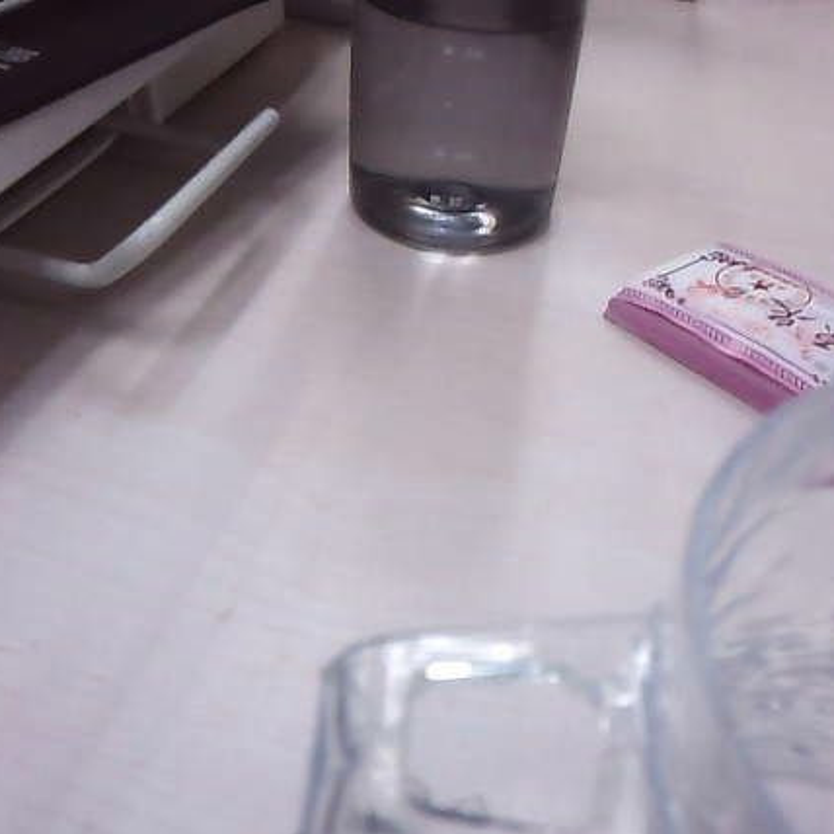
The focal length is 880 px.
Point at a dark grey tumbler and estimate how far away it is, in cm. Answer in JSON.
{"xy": [460, 82], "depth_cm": 25.8}
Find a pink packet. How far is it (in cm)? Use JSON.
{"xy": [743, 320], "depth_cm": 25.7}
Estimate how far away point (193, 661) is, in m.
0.173
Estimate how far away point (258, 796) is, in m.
0.155
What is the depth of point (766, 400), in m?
0.240
